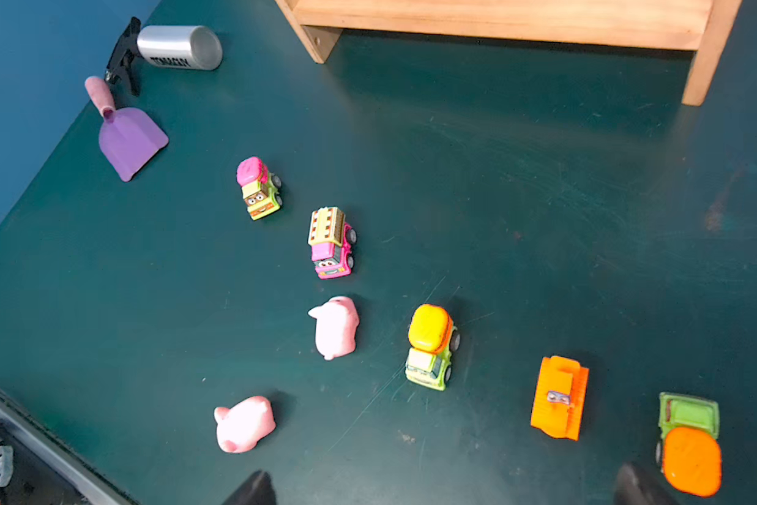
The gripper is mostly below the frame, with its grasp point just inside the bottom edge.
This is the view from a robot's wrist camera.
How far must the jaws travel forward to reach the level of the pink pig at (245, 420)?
around 16.1 cm

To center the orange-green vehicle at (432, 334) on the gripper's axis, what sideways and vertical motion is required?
0.2 cm right; 8.2 cm down

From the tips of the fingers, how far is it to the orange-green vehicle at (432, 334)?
around 18.2 cm

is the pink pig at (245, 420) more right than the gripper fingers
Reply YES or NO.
NO

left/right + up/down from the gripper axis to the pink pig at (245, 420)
13.8 cm left; 15.3 cm down

